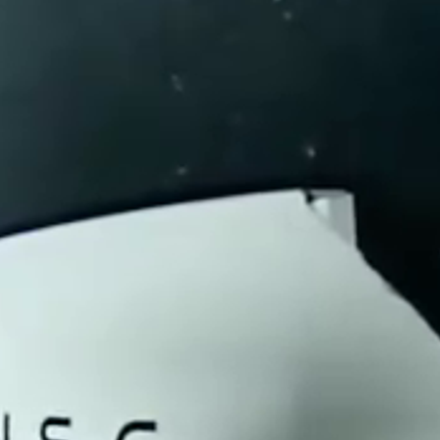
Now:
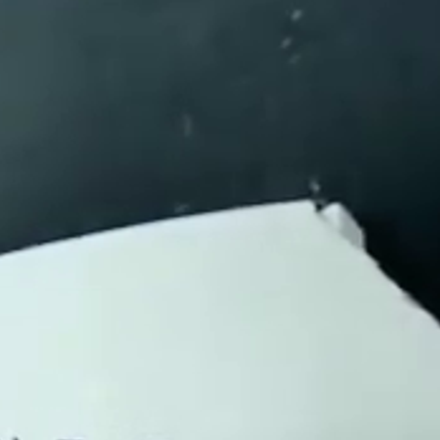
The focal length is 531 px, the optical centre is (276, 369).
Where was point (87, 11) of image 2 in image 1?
out of view
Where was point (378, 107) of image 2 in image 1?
[373, 73]
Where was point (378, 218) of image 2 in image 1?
[372, 188]
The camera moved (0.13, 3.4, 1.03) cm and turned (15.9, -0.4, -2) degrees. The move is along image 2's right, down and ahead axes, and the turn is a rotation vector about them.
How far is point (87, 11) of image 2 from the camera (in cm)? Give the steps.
In image 1: out of view, so can't triangulate
Depth by eye: about 17.6 cm
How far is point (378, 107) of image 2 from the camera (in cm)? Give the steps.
In image 1: (373, 73)
Lens distortion: too large to triangulate
Depth by eye: about 14.4 cm
